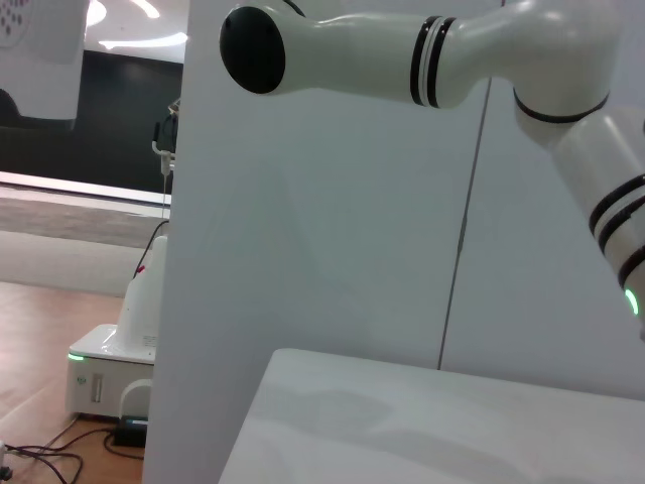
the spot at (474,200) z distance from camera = 0.81 metres.
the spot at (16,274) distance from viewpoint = 4.31 metres.
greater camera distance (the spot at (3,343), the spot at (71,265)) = The spot at (71,265).
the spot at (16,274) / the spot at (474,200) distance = 4.24 metres.
